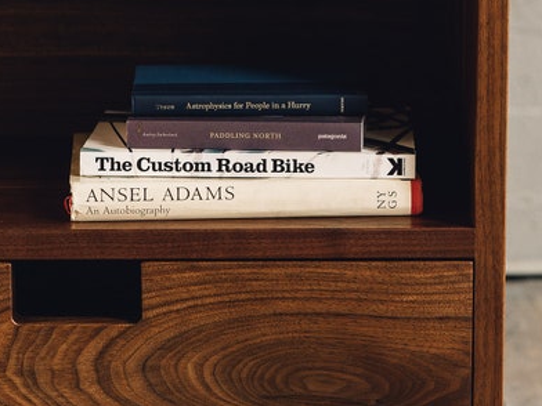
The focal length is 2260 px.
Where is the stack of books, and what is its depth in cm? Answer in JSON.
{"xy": [242, 149], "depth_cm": 174.5}
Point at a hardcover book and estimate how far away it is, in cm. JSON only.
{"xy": [235, 198], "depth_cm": 173.4}
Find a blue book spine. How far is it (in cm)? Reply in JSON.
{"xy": [237, 94], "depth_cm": 176.5}
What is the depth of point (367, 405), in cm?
174.4
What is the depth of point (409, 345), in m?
1.74
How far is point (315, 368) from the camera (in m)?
1.74
